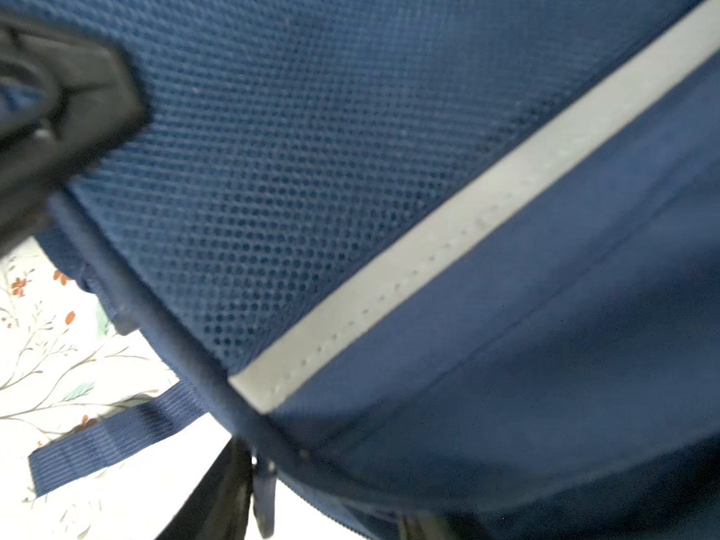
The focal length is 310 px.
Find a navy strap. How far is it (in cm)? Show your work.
Location: (94, 449)
Endpoints: (105, 419), (124, 458)
Span in pixels = √((124 - 105)² + (458 - 419)²) = 43 px
Physical span ≈ 2.5 cm
Depth = focal length × physical span / span in pixels = 310 × 2.5 / 43 = 18.0 cm
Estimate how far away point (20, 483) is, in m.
0.196
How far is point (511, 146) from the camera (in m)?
0.057
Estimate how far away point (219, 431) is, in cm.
18.2
